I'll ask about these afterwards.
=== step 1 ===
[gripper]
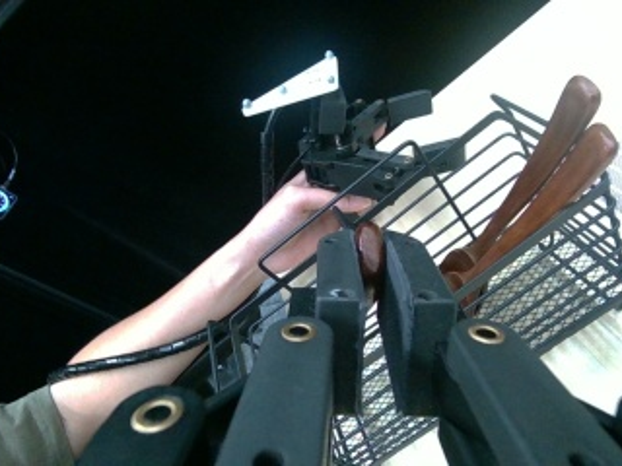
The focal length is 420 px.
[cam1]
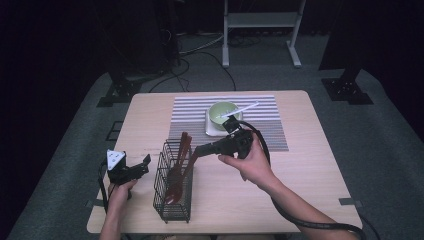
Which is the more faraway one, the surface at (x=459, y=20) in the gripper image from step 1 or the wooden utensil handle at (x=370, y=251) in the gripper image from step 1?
surface at (x=459, y=20) in the gripper image from step 1
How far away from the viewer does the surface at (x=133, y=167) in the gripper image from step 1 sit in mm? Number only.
1138
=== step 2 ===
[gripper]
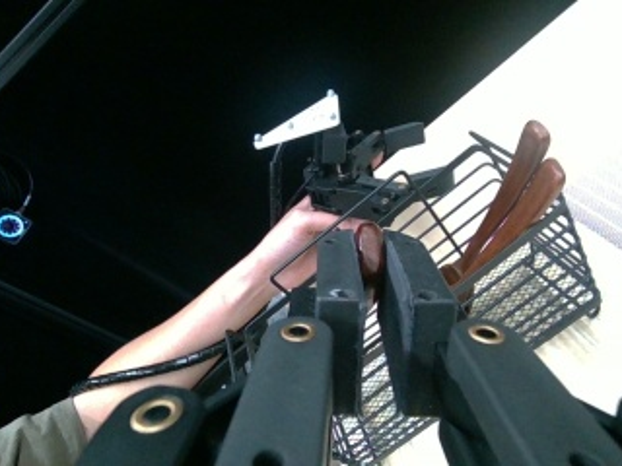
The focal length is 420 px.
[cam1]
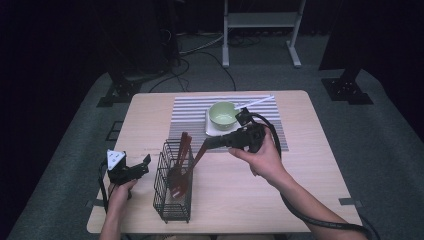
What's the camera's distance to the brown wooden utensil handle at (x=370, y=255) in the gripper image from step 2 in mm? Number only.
103
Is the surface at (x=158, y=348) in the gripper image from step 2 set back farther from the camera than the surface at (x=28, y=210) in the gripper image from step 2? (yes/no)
No
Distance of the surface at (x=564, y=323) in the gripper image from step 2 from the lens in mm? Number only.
266
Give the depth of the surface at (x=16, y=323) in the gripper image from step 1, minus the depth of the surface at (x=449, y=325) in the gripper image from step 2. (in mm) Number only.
1007
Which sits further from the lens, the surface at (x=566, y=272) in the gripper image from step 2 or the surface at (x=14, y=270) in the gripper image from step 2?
surface at (x=14, y=270) in the gripper image from step 2
